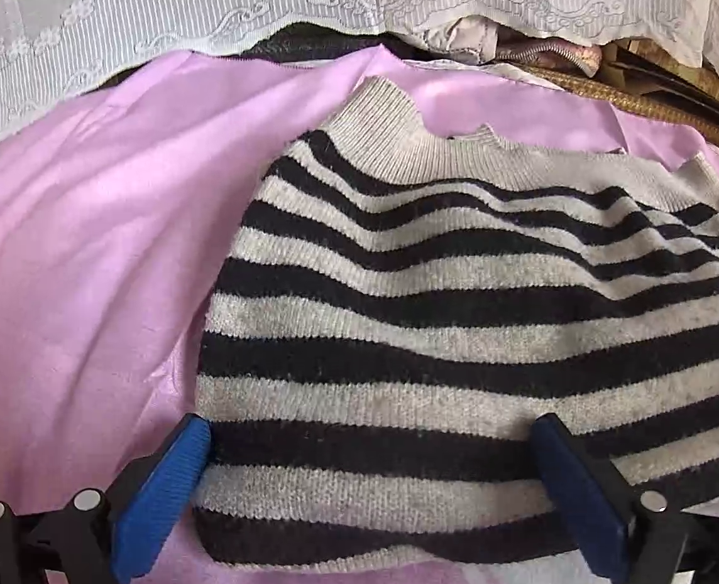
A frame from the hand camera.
How far apart, point to point, are the pink sheet at (47, 290) and pixel (53, 262)?
The vector from the pink sheet at (47, 290) to pixel (53, 262) has a length of 0.9 inches.
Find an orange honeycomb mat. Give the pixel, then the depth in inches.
The camera can't see the orange honeycomb mat from here.
I want to know how far the black-and-cream striped knit sweater at (468, 309) is from the camera.
The distance from the camera to the black-and-cream striped knit sweater at (468, 309) is 5.5 inches.
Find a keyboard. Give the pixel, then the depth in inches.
I can't spot any keyboard.
